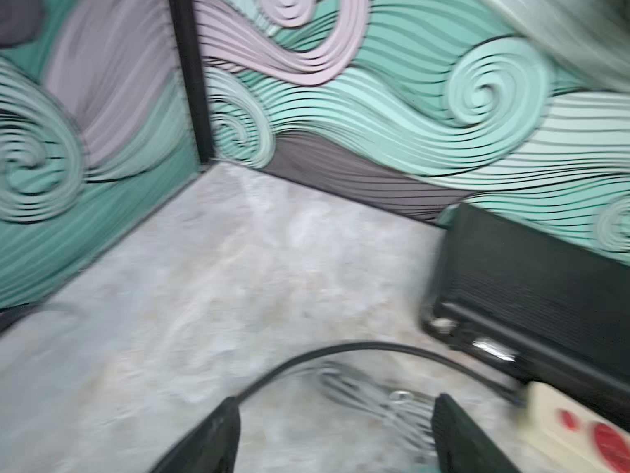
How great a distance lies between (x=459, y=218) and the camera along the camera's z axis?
0.366 metres

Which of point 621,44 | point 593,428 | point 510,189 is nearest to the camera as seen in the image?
point 593,428

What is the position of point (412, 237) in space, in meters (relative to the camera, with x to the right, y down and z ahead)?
(0.155, 0.002, 0.429)

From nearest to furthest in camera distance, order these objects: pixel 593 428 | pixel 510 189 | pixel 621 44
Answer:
1. pixel 593 428
2. pixel 621 44
3. pixel 510 189

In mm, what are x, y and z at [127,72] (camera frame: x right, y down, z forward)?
(-237, -196, 383)

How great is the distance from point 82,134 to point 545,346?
0.543 meters

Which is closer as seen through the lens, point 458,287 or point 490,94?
point 458,287

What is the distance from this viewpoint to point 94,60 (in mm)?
343

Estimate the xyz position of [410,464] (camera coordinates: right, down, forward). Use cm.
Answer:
(8.1, 17.9, 22.1)

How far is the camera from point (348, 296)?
33.8cm

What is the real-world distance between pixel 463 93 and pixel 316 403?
0.411 meters

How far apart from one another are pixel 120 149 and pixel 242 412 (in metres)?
0.362

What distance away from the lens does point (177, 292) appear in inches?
12.73

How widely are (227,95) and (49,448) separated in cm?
46.5

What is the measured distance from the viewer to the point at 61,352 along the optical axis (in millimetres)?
270

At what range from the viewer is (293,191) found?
1.585ft

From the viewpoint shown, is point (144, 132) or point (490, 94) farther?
point (144, 132)

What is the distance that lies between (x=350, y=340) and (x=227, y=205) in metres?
0.268

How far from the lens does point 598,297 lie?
28.6 centimetres

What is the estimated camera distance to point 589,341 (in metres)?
0.247

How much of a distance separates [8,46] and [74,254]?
0.213 m

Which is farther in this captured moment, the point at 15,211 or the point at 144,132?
the point at 144,132

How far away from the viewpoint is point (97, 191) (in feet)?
1.283
